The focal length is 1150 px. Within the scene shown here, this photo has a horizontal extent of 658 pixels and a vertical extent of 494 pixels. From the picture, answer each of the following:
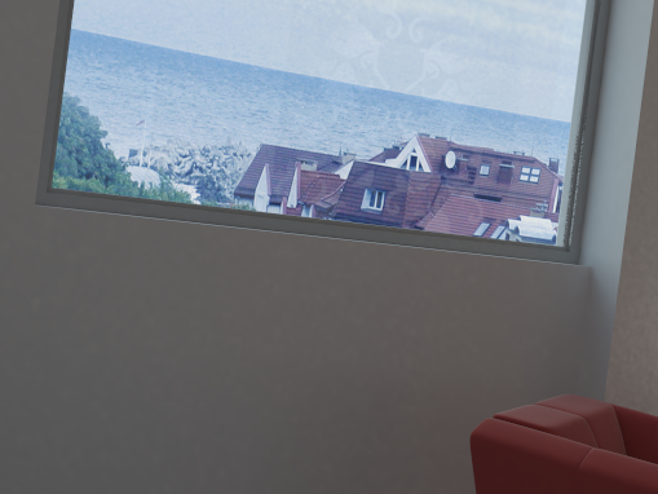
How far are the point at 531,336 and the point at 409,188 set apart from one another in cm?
82

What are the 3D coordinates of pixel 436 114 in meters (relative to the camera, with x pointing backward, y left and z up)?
(-4.89, -0.45, 0.56)

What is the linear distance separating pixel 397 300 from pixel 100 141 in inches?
54.1

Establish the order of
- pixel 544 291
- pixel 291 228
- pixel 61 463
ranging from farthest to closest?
1. pixel 544 291
2. pixel 291 228
3. pixel 61 463

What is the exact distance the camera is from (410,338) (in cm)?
479

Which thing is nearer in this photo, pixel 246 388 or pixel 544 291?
pixel 246 388

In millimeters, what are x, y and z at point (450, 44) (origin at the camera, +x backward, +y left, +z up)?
(-4883, -511, 857)

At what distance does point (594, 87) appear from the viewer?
16.8ft

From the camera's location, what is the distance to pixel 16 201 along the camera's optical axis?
13.6 ft

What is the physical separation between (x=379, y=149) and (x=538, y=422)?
4.88 ft

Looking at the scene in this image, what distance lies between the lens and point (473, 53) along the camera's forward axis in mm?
4925

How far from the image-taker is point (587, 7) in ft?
16.8

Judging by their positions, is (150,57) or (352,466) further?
(352,466)

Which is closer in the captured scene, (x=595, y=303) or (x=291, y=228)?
(x=291, y=228)

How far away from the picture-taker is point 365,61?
4.75 metres

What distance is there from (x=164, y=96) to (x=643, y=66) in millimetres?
1991

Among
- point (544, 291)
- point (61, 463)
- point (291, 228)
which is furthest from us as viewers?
point (544, 291)

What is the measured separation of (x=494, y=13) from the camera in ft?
16.2

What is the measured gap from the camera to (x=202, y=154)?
4.53m

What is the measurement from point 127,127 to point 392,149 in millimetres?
1131

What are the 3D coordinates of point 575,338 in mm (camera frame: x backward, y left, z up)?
(-5077, -1053, -387)

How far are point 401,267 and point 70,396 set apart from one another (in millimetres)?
1431

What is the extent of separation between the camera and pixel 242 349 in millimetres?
4524
